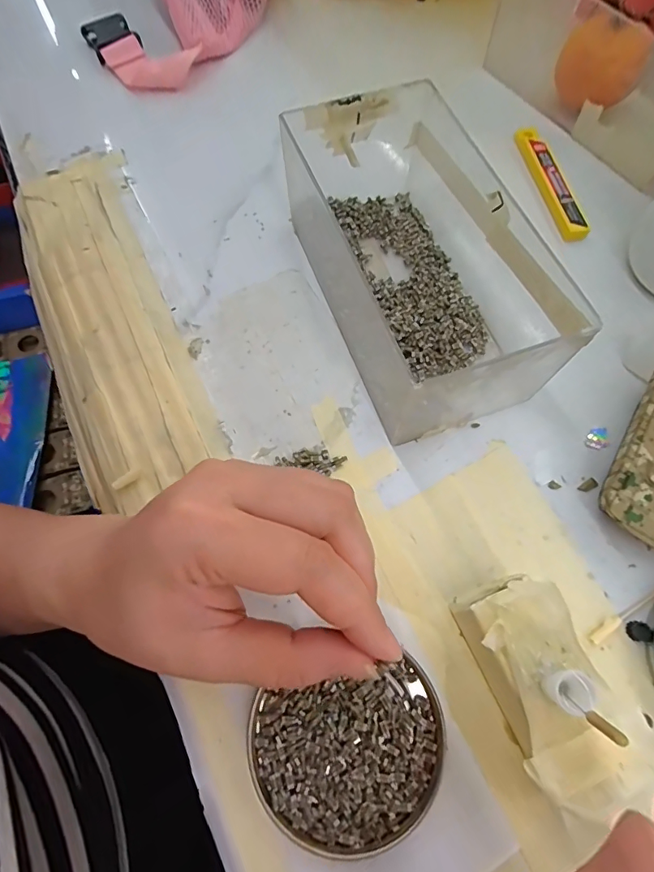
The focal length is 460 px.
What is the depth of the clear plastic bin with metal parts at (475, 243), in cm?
25.6
